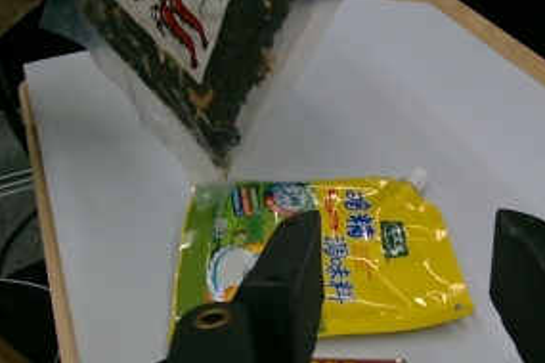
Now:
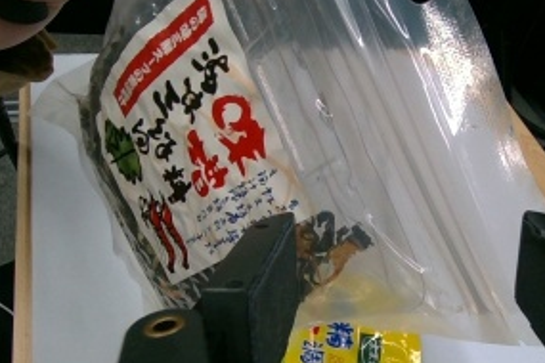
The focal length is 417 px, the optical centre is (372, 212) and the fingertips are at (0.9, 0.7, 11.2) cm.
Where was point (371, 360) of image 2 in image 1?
[397, 243]
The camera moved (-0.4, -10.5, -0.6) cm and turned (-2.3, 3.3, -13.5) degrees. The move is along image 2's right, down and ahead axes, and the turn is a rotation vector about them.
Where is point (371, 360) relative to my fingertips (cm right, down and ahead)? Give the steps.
In image 1: (397, 243)
Lens distortion: small
With the camera's turn undone = (397, 243) rotated by (2.3, -3.3, 13.5) degrees = (367, 228)
Shift in y = 228 − 360 = -132 px
Pixels from centre = 228 − 212 = 16 px
Depth = (focal length × move down − pixels from centre × move ahead) / shift = (417 × (-10.5) − 16 × (-0.6)) / (-132) = (-4378.5 − (-9.6)) / (-132) = -4368.9 / (-132) = 33.1 cm
Right of the camera = (x − centre x) × depth / focal length = (371 − 372) × 33.1 / 417 = -0.1 cm
Down from the camera = (y − centre y) × depth / focal length = (360 − 212) × 33.1 / 417 = 11.7 cm
Offset = (right, down, depth) − fingertips = (-0.1, 11.7, 33.1) − (0.9, 0.7, 11.2) = (-1.0, 11.0, 21.9) cm
Between the fingers? no
